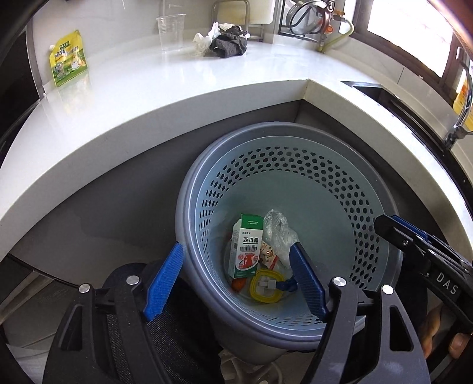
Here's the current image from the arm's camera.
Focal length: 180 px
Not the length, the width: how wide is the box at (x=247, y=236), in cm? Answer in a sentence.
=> A grasp on the box at (x=247, y=236) requires a jaw opening of about 5.7 cm.
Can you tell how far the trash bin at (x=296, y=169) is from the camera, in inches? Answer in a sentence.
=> The trash bin at (x=296, y=169) has a depth from the camera of 11.4 in.
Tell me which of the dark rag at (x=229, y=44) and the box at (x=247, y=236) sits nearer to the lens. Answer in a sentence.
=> Comparing the dark rag at (x=229, y=44) with the box at (x=247, y=236), the nearer to the camera is the dark rag.
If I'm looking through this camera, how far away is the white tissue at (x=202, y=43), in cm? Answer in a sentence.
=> The range from the camera to the white tissue at (x=202, y=43) is 20.8 cm.
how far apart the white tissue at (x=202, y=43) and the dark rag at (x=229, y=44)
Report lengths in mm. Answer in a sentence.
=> The dark rag at (x=229, y=44) lies at a distance from the white tissue at (x=202, y=43) of about 43 mm.
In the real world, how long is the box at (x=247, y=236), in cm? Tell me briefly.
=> Lengthwise, the box at (x=247, y=236) comes in at around 13.1 cm.
